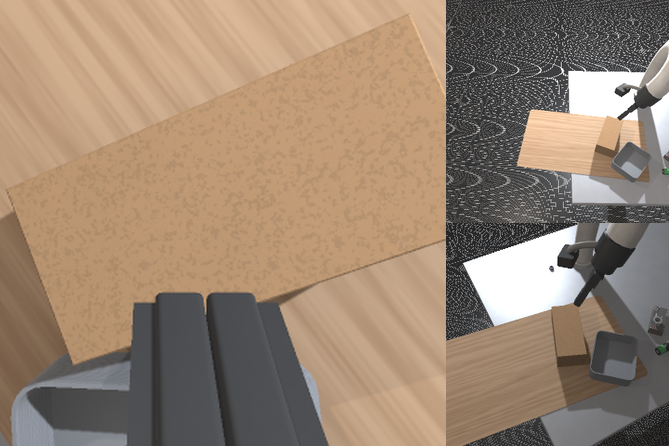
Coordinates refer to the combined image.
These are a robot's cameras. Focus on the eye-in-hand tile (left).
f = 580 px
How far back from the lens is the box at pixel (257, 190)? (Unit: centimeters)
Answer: 22.8 centimeters.
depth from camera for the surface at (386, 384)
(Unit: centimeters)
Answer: 29.5 centimeters.
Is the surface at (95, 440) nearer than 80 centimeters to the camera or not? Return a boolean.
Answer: True
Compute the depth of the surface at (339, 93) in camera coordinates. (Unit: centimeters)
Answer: 22.0 centimeters.
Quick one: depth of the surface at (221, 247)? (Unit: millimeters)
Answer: 232 millimeters.
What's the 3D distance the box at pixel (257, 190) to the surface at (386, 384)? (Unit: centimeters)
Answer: 12.7 centimeters.
